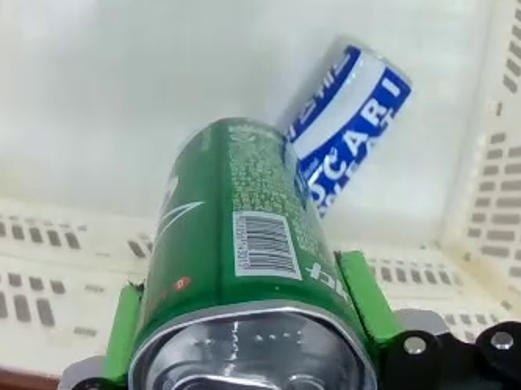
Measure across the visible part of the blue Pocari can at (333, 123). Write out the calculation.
Real span ~ 5.3 cm
Edges: (306, 104), (370, 149)
Span in pixels = sqrt((370 - 306)**2 + (149 - 104)**2) = 78 px
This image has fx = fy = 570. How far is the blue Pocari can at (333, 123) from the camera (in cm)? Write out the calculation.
Depth = focal length * real span / span in pixels = 570 * 5.3 / 78 = 38.7 cm
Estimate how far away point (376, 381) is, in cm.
9.8
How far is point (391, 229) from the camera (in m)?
0.414
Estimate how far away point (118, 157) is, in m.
0.375
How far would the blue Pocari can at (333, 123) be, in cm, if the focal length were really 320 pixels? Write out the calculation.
Depth = focal length * real span / span in pixels = 320 * 5.3 / 78 = 21.7 cm
